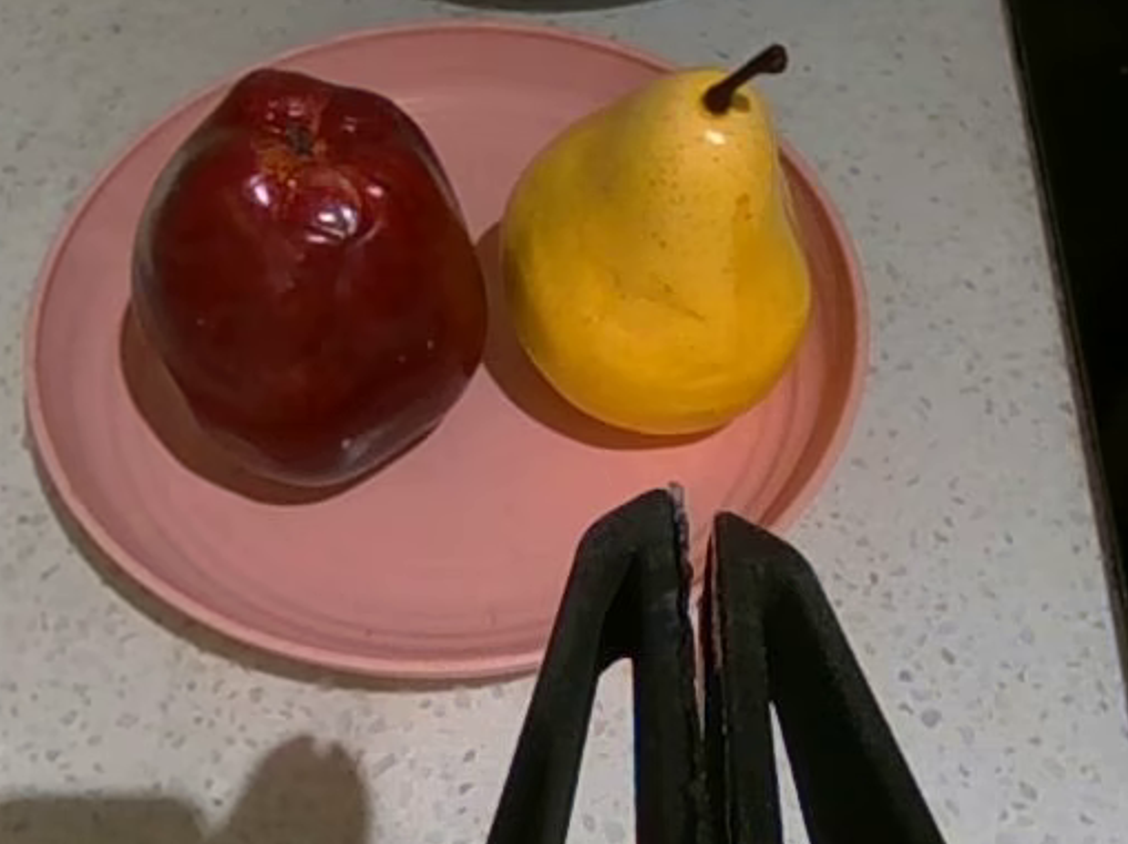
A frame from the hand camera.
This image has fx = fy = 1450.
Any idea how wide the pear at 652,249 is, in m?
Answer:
Roughly 0.062 m.
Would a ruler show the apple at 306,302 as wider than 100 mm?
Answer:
No.
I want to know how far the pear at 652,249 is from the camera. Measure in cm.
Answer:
Roughly 28.6 cm.
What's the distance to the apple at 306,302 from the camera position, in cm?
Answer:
Roughly 27.2 cm.
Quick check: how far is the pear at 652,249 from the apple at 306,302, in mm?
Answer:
Roughly 69 mm.
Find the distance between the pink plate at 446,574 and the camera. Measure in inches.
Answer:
Roughly 12.5 in.
